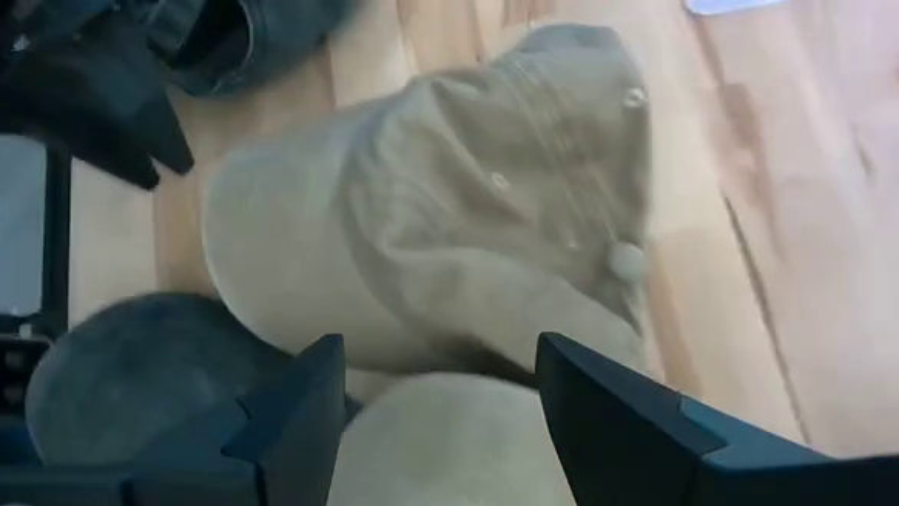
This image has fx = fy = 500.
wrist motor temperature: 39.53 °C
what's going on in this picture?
a tan baseball cap lies on its side on a light tabletop, with other cap-like items around it and dark gripper fingers reaching in from the bottom.
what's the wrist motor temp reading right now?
39.53 °c
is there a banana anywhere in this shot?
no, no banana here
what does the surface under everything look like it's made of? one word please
wood
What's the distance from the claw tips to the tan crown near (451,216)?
Distance is 99 millimeters.
